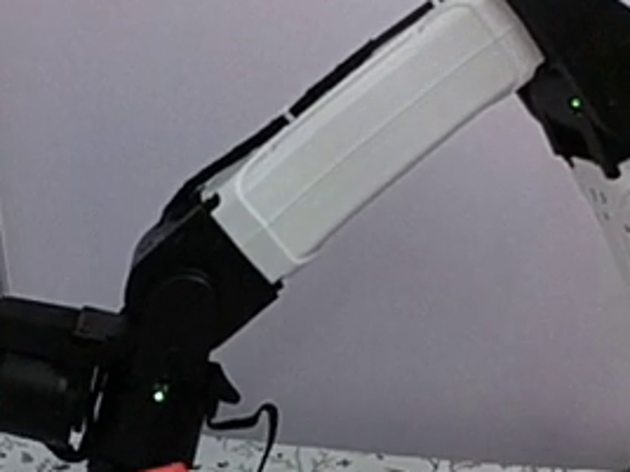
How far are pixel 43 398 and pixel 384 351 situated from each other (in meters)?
0.462

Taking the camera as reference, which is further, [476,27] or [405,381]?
[405,381]

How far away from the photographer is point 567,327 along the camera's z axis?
0.727 metres

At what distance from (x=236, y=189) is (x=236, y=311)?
0.058 m

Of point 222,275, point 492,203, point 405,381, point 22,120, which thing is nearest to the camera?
point 222,275

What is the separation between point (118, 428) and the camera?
386 mm

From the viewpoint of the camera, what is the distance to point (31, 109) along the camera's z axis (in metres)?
0.855

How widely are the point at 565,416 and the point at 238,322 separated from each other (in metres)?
0.480

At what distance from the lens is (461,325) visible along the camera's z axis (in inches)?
29.84

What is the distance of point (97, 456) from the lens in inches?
15.39

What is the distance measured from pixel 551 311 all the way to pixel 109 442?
0.474 m

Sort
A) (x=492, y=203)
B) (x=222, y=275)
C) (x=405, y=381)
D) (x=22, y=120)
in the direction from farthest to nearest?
(x=22, y=120) > (x=405, y=381) > (x=492, y=203) > (x=222, y=275)

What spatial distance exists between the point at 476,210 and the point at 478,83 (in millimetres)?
358

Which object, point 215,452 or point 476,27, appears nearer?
point 476,27

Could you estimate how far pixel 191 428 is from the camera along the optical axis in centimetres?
39.7

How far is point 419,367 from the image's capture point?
2.559 feet

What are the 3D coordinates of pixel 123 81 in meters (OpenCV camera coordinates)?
(-0.199, -0.164, 0.814)

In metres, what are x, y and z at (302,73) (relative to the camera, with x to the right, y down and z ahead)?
(-0.012, -0.155, 0.757)

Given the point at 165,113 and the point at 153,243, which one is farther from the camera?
the point at 165,113

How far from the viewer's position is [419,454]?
79.9 cm

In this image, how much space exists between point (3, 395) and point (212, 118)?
0.471m

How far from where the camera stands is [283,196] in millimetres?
378

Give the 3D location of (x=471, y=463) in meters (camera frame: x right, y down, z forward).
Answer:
(0.147, 0.211, 0.717)
